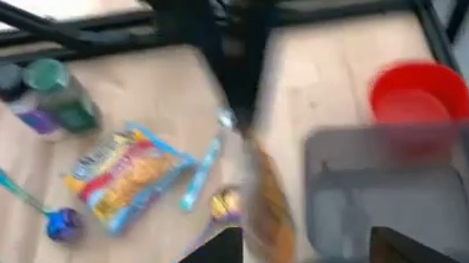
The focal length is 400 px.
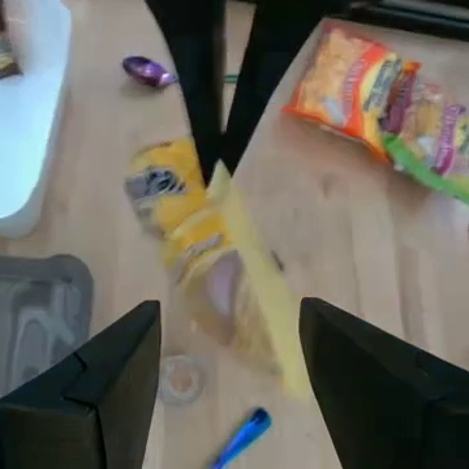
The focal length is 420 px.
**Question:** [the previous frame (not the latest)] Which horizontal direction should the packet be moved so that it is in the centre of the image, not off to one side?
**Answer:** right

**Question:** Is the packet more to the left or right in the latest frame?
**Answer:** right

